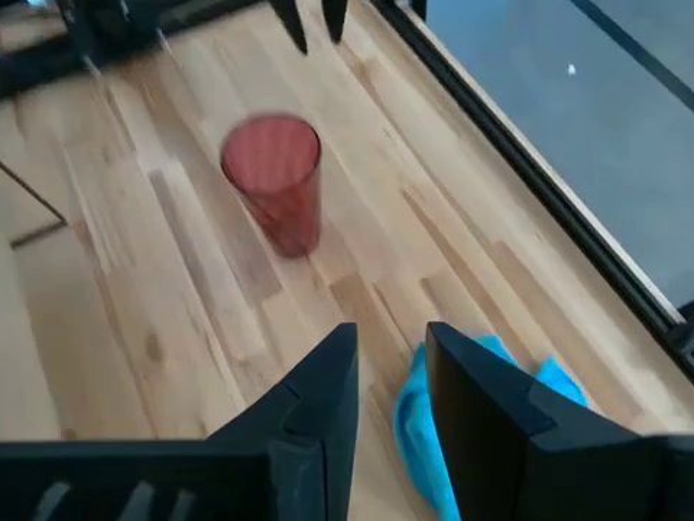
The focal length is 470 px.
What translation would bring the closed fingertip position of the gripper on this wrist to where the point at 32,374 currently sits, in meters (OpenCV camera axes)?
(-0.246, 0.066, 0.241)

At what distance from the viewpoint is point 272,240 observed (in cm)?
51.0

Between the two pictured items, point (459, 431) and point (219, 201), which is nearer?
point (459, 431)

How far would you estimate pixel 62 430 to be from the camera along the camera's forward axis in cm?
47.4

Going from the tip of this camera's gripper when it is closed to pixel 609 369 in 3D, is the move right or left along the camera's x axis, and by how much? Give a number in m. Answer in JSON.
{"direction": "right", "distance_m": 0.262}

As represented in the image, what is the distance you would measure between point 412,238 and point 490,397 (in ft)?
1.609

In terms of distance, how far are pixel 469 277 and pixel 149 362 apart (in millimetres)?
362

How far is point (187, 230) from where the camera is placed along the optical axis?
569 millimetres

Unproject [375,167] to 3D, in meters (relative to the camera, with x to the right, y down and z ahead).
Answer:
(0.036, -0.118, 0.599)

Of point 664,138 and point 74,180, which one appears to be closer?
point 74,180

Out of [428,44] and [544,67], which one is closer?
[428,44]

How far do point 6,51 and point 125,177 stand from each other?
12.02 inches

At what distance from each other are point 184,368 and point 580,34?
208.5 cm

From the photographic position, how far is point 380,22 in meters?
0.710

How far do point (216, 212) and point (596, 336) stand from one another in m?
0.457

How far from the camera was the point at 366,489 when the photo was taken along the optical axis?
0.445 metres

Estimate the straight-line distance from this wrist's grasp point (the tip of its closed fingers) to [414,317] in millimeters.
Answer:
413

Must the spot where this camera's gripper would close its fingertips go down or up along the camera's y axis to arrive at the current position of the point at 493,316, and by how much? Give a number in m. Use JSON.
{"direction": "down", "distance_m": 0.042}

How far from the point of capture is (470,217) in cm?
56.3

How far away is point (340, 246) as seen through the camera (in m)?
0.553

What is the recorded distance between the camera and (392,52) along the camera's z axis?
682 millimetres

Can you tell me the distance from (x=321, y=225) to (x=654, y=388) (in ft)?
1.306

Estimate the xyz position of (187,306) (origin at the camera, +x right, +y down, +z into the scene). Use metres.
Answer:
(-0.179, 0.051, 0.528)

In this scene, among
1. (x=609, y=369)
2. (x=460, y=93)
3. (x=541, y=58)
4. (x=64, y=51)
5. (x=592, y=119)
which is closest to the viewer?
(x=609, y=369)

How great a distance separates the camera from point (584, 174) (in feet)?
5.311

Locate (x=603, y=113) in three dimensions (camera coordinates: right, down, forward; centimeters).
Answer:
(95.4, -54.5, 172.7)

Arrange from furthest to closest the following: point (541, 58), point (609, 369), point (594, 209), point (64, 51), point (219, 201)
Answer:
point (541, 58) → point (594, 209) → point (64, 51) → point (219, 201) → point (609, 369)
